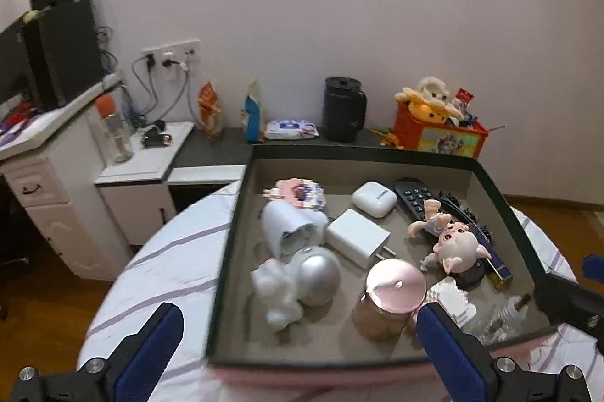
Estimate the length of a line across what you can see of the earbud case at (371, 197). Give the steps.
True span ≈ 4.4 cm
Edges: (357, 189), (391, 210)
Span in pixels = √((391 − 357)² + (210 − 189)²) = 40 px
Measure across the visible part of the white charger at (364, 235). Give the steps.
True span ≈ 4.3 cm
Edges: (348, 259), (374, 222)
Span in pixels = √((374 − 348)² + (259 − 222)²) = 45 px
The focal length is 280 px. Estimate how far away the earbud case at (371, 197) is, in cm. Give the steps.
Distance from the camera = focal length × true span / span in pixels = 280 × 4.4 / 40 = 30.8 cm
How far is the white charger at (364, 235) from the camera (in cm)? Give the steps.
Distance from the camera = focal length × true span / span in pixels = 280 × 4.3 / 45 = 26.8 cm
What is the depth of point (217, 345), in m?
0.169
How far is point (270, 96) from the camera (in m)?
1.032
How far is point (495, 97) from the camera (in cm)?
96.5
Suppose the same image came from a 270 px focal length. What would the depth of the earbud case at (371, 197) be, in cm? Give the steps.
Distance from the camera = focal length × true span / span in pixels = 270 × 4.4 / 40 = 29.7 cm
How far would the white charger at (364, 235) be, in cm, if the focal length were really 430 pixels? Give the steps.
Distance from the camera = focal length × true span / span in pixels = 430 × 4.3 / 45 = 41.1 cm
